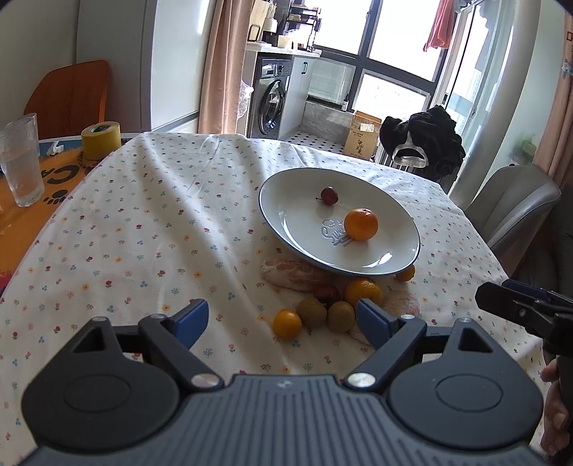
Input: Which is closer to the camera if you compare the small yellow-orange fruit near (x=287, y=323) and the white plate?
Output: the small yellow-orange fruit
Input: Hey, how wide's the small yellow-orange fruit near (x=287, y=323)? A rough figure will do.
Output: about 25 mm
Input: How far is the yellow tape roll from where the picture was taken? A rough figure will do.
Output: about 366 mm
Input: What's the depth of the small dark red fruit near (x=328, y=195) in this frame? A rough figure will do.
Output: about 361 mm
Input: What's the distance between the yellow tape roll near (x=100, y=140) and the white plate near (x=287, y=212)? A rough figure will do.
Output: about 358 mm
